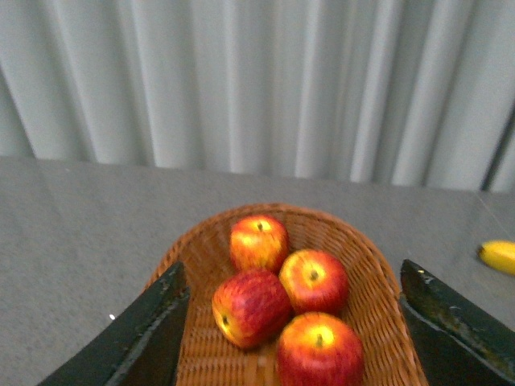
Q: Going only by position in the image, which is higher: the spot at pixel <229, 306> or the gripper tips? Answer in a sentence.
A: In the image, the gripper tips appear higher than the spot at pixel <229, 306>.
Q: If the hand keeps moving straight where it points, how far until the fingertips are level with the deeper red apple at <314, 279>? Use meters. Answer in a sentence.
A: The approach depth from the fingertips to the deeper red apple at <314, 279> is about 0.148 meters.
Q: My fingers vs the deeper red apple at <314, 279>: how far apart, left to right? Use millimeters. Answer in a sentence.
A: To line the gripper up with the deeper red apple at <314, 279>, it needs to move 46 millimeters right.
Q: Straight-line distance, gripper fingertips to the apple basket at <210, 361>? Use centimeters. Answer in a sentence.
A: From the end effector fingertips to the apple basket at <210, 361> it is 24.1 centimeters.
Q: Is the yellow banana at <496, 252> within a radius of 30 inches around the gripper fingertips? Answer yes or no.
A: Yes
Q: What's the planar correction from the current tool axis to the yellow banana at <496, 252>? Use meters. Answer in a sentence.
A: The in-plane displacement from the gripper axis to the yellow banana at <496, 252> amounts to 0.297 meters right and 0.195 meters down.
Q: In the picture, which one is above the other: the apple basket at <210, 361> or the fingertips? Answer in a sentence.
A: The fingertips appear above the apple basket at <210, 361> in the picture.
